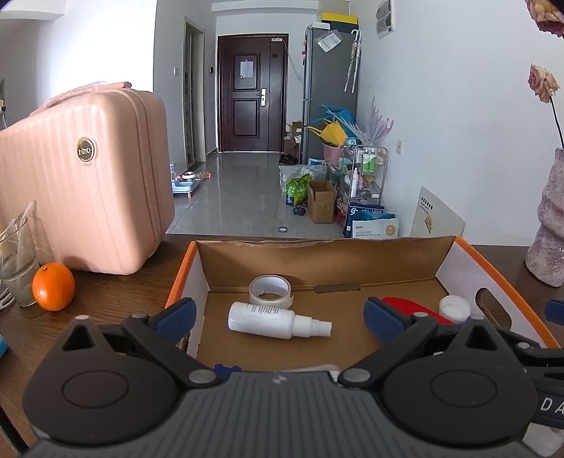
How far away does the point at (125, 240) sit from the point where this was shot?
approx. 27.0 cm
Does the point at (243, 298) lie farther from the camera than the white bottle at (273, 320)?
yep
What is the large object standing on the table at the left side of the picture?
It is a pink hard-shell case with rounded corners and a handle on top.
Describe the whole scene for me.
An open cardboard box holding a few items, including a white bottle, sits on a dark wooden table, with black gripper fingers in front of it. A pink case and an orange fruit are on the left, and a vase with dried flowers is on the right. Behind the table, a room with a grey tiled floor and white walls leads back to a dark brown door.
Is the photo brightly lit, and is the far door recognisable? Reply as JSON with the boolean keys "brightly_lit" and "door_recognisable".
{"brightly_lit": true, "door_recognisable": true}
How much distance separates the camera from the point at (336, 292)?
approx. 30.4 cm
What's the z-distance of the point at (73, 159) from the camera?
approx. 21.4 cm
